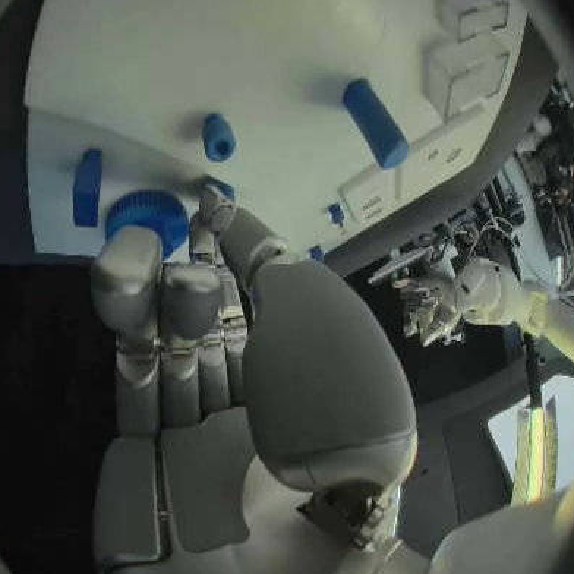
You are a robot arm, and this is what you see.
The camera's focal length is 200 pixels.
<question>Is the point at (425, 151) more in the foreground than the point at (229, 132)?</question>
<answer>No</answer>
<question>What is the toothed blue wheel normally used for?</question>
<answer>It is normally used to pass turning motion to another toothed part.</answer>
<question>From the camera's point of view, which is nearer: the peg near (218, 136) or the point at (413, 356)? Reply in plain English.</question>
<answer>The peg near (218, 136) sits closer.</answer>
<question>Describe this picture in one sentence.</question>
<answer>A grey robotic hand reaches towards a white board with several blue parts on it, while another robotic hand is visible on the right.</answer>
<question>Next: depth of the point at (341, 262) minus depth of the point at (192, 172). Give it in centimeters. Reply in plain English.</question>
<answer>The point at (341, 262) sits 38.4 cm further back.</answer>
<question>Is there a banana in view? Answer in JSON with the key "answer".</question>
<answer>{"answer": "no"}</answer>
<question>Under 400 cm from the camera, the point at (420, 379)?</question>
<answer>Yes</answer>
